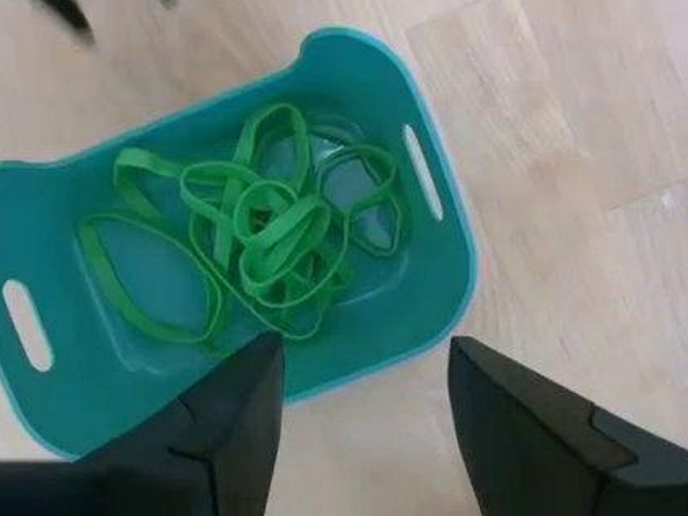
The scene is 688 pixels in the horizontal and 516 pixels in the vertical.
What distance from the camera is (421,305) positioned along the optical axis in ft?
0.620

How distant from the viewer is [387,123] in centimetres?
19.1

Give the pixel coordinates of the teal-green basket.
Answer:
[41, 351]

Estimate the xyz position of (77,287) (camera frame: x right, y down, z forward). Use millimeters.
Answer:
(-108, 12, 212)

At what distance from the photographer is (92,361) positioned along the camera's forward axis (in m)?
0.203

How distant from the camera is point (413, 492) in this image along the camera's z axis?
0.742ft

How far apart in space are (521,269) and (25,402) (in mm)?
189

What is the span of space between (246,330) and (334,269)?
0.048m

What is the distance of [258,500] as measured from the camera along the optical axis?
8.1 centimetres

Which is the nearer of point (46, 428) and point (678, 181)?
point (46, 428)

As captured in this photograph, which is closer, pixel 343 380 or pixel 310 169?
pixel 343 380

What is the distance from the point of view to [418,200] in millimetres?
192

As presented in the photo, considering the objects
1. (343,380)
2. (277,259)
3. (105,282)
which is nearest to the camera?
(343,380)

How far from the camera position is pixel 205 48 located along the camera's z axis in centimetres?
21.8

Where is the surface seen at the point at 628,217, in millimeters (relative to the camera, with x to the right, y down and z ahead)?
(116, -17, 221)

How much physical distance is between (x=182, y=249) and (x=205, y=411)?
0.150 m

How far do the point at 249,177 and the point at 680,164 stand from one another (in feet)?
0.568

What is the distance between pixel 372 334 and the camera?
0.630 ft
